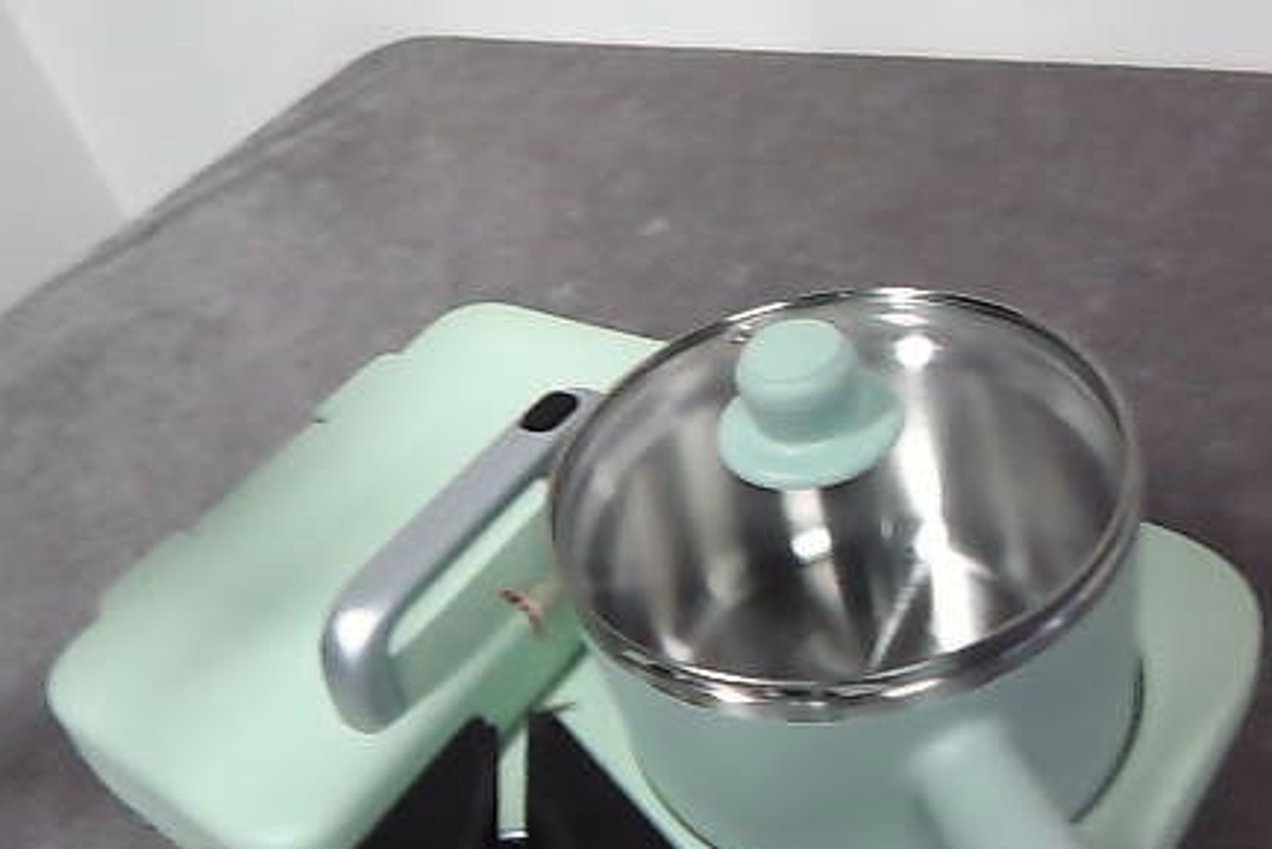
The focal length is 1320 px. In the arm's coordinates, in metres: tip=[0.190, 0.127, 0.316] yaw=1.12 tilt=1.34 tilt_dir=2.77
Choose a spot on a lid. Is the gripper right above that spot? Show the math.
Lid: pixel (903, 497)
Going straight down, the gripper lands: below the picture
Error right in the picture ≈ 0.064 m
Error up in the picture ≈ 0.219 m
Picture right, in the arm's axes = (cos(yaw), sin(yaw)) = (cos(1.12), sin(1.12)) = (0.436, 0.900)
Picture up, in the arm's axes = (-sin(yaw), cos(yaw)) = (-0.900, 0.436)
Move = error right × picture right + error up × picture up = 0.064 × (0.436, 0.900) + 0.219 × (-0.900, 0.436) = (-0.169, 0.153) m
New position = tip + move = (0.190, 0.127) + (-0.169, 0.153) = (0.021, 0.280) m
Distance to move = √((-0.169)² + 0.153²) = 0.228 m
Lined up (within 0.02 m)? 0.228 ≥ 0.02, so no
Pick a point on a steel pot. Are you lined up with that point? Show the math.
Steel pot: pixel (844, 521)
Going straight down, the gripper lands: below the picture
Error right in the picture ≈ 0.047 m
Error up in the picture ≈ 0.216 m
Picture right, in the arm's axes = (cos(yaw), sin(yaw)) = (cos(1.12), sin(1.12)) = (0.436, 0.900)
Picture up, in the arm's axes = (-sin(yaw), cos(yaw)) = (-0.900, 0.436)
Move = error right × picture right + error up × picture up = 0.047 × (0.436, 0.900) + 0.216 × (-0.900, 0.436) = (-0.174, 0.136) m
New position = tip + move = (0.190, 0.127) + (-0.174, 0.136) = (0.016, 0.263) m
Distance to move = √((-0.174)² + 0.136²) = 0.221 m
Lined up (within 0.02 m)? 0.221 ≥ 0.02, so no
